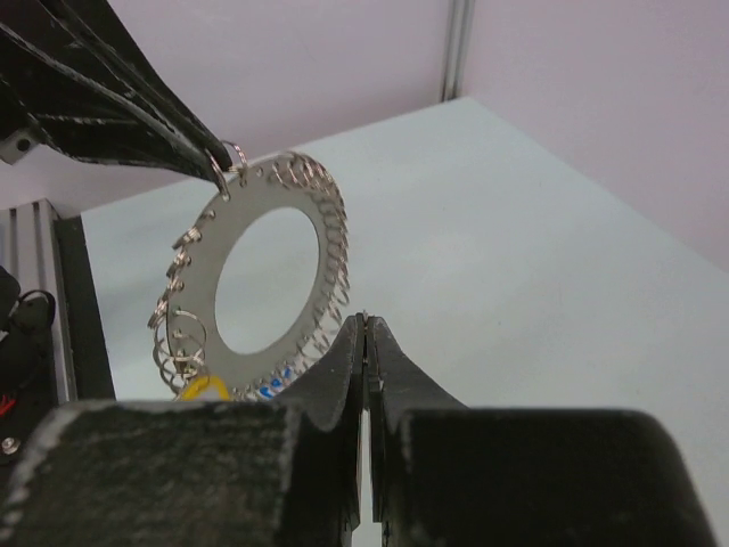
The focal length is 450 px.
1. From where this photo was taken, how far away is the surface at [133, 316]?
Its depth is about 518 millimeters.
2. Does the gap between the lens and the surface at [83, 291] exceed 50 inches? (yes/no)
No.
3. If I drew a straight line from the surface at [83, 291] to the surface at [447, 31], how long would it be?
approx 730 millimeters
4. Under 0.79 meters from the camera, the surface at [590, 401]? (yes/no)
Yes.
